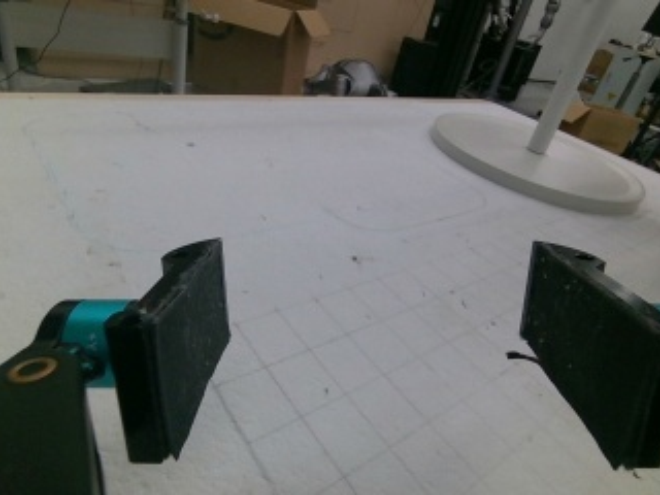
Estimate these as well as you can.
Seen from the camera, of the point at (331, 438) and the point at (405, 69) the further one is the point at (405, 69).
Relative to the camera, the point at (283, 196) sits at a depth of 28 cm.
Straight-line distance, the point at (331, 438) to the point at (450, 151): 33 cm.
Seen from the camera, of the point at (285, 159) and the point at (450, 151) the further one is the point at (450, 151).
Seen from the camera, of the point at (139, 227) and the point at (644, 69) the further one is the point at (644, 69).
